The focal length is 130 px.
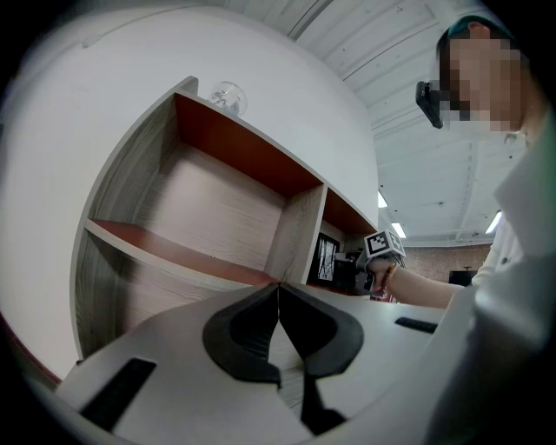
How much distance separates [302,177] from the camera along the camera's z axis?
0.807 feet

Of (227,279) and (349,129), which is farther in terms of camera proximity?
(349,129)

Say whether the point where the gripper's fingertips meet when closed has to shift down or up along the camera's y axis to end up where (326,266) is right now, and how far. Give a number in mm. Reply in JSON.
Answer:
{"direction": "down", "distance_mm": 91}

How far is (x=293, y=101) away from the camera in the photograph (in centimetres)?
40.7

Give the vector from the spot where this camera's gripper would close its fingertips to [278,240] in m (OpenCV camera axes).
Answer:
(-0.005, -0.008, 0.191)

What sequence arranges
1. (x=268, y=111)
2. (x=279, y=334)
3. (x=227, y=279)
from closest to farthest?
(x=227, y=279)
(x=279, y=334)
(x=268, y=111)

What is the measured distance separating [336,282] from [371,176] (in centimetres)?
70.0

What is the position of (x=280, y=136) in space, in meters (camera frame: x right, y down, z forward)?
(0.009, -0.256, 0.355)

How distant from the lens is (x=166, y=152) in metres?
0.19

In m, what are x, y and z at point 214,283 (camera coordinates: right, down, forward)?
(-0.073, 0.073, 0.135)

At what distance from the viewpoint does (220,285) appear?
5.46 inches

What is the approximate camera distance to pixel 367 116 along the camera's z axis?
3.348ft

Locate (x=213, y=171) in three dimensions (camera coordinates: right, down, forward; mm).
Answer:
(-139, -107, 259)

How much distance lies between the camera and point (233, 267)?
0.753ft

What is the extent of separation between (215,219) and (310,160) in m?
0.35

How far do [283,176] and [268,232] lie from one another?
13.5cm

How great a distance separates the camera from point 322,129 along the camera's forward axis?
1.569 ft

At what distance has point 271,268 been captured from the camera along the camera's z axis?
277 millimetres

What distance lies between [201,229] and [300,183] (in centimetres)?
22.2

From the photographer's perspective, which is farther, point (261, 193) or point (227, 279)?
point (261, 193)

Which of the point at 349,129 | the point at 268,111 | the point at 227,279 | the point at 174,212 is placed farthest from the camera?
the point at 349,129

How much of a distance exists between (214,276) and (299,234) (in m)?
0.17

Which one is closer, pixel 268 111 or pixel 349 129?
pixel 268 111

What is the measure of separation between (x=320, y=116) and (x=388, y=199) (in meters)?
3.12

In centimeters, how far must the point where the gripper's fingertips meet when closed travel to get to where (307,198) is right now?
19.4

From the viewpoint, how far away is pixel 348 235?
0.48 m

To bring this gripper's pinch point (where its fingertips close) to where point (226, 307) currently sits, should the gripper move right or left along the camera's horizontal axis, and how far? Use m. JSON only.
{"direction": "left", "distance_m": 0.038}
